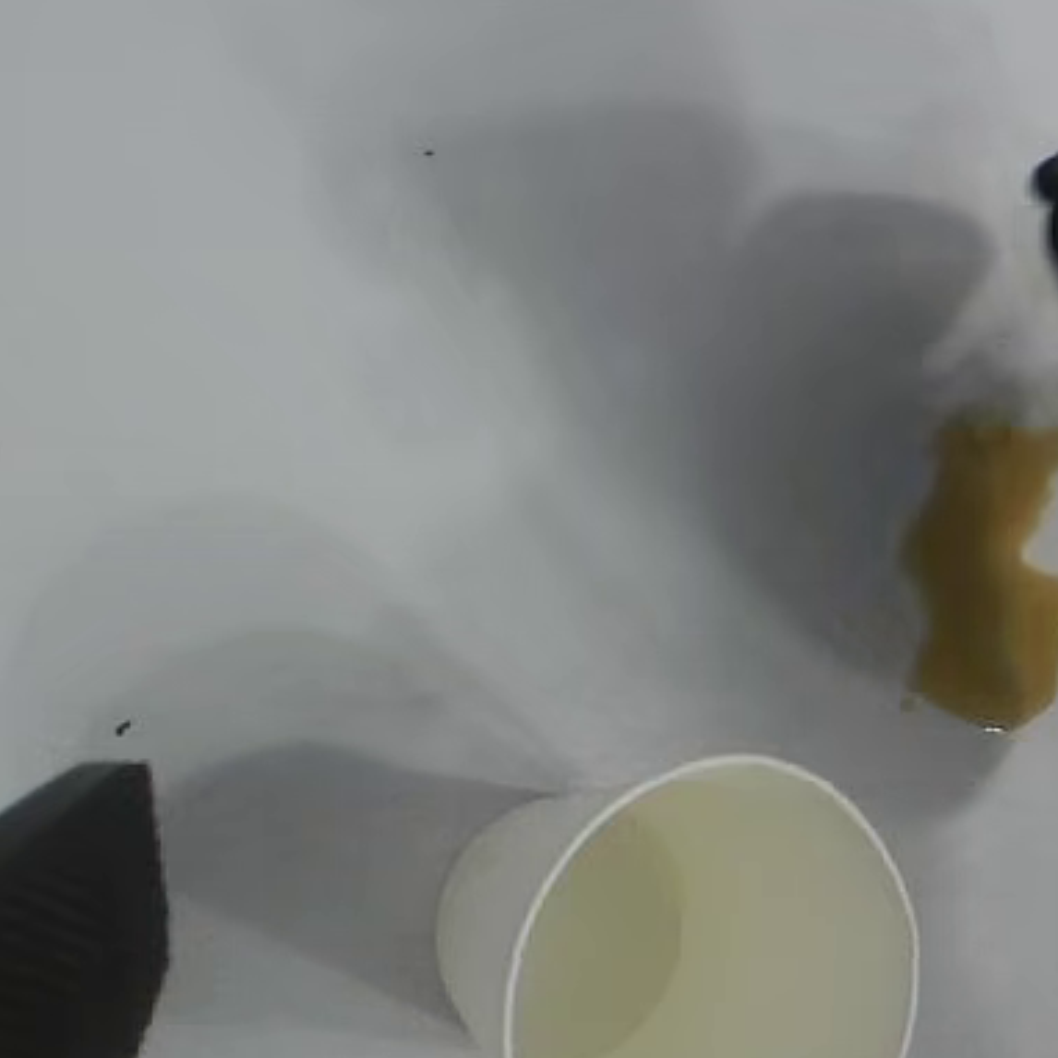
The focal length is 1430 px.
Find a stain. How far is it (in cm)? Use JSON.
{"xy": [990, 591], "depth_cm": 35.9}
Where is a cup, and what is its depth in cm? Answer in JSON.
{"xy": [699, 1006], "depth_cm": 29.1}
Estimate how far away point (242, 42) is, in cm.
30.2
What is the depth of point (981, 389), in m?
0.367
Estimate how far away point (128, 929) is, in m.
0.115
